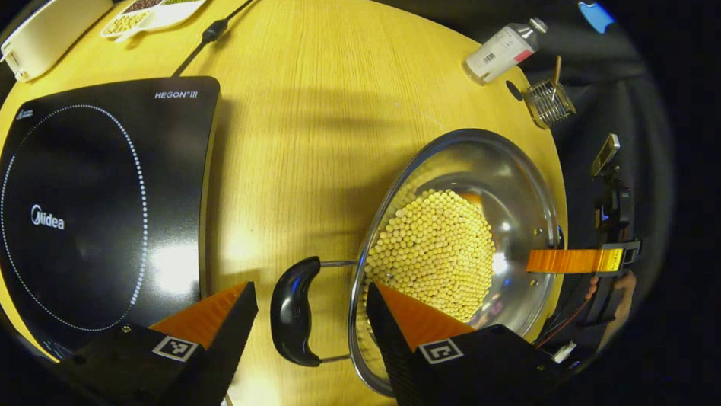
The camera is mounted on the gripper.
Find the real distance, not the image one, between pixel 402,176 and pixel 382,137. Roughly 97 millimetres.
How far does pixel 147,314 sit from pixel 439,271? Roughly 245 millimetres.
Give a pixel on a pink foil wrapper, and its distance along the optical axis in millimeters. I can't spot any pink foil wrapper.
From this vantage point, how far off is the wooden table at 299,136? Roughly 193 millimetres.
